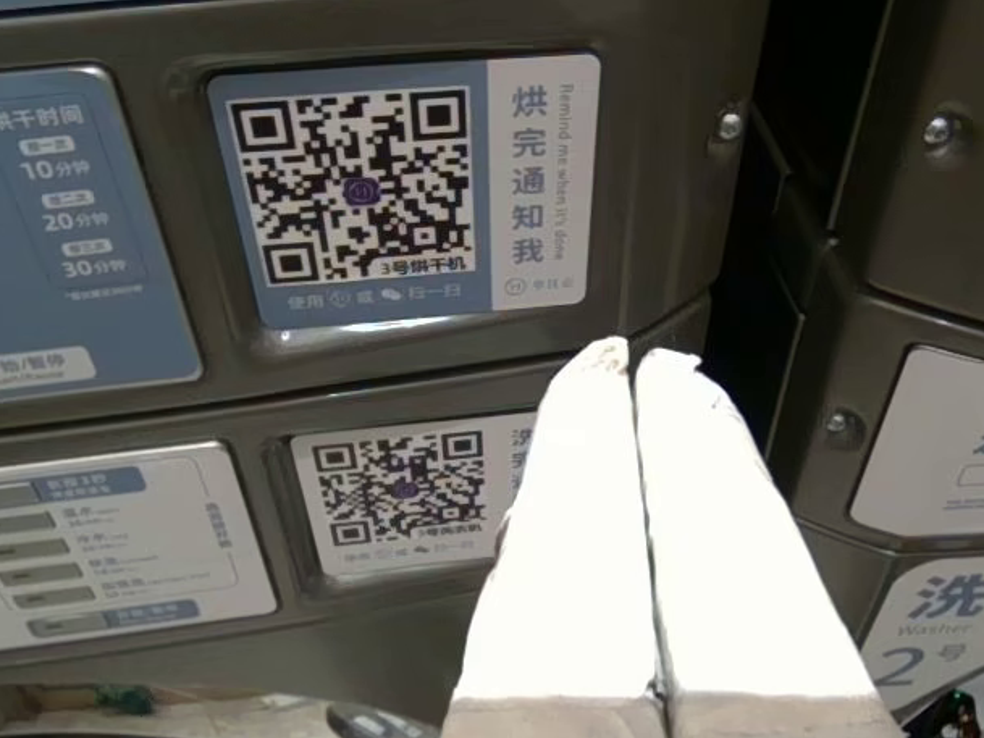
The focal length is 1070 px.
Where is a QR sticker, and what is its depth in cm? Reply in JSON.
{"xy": [357, 162], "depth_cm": 28.5}
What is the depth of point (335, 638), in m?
0.460
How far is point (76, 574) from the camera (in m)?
0.391
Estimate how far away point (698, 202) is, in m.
0.333
